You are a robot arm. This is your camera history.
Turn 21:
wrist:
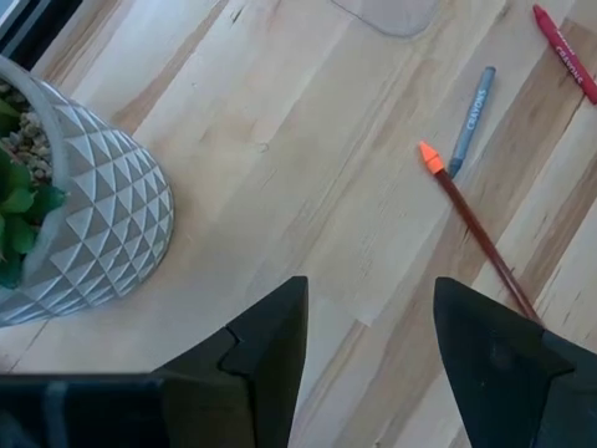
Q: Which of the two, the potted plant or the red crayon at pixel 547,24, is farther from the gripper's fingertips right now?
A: the red crayon
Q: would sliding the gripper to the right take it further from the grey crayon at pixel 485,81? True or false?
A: false
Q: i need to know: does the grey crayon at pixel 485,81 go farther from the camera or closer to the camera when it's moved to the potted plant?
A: closer
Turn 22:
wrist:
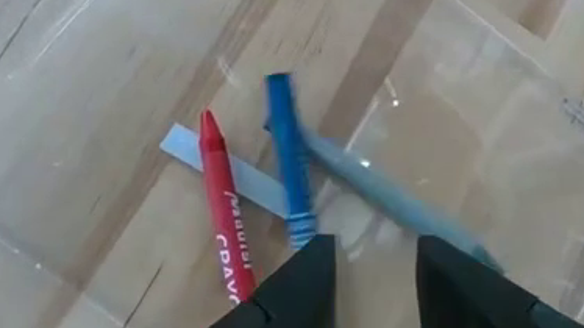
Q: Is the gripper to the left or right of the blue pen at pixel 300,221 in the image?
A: right
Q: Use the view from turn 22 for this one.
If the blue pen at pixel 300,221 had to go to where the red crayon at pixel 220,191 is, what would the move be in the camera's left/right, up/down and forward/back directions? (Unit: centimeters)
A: left 2.3 cm; up 0.9 cm; back 0.7 cm
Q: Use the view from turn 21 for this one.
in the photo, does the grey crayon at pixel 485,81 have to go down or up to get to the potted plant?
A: down
